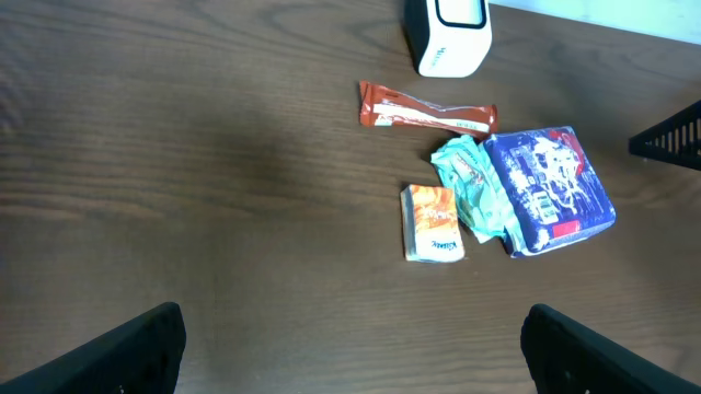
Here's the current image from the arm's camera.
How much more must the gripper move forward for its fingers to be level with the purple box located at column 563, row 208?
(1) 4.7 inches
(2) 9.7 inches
2
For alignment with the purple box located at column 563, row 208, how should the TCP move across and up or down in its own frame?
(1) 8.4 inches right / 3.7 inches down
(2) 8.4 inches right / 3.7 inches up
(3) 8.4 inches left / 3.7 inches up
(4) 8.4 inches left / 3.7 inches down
1
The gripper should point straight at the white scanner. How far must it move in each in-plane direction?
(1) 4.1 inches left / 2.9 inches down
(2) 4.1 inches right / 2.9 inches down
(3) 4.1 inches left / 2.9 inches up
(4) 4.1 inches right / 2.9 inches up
4
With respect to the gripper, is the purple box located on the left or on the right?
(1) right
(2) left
1
